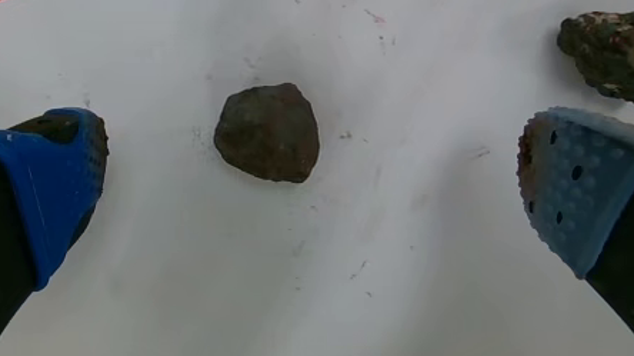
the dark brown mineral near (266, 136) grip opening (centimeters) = 2.5
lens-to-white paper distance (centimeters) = 16.6
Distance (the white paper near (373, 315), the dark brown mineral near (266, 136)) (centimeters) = 7.1
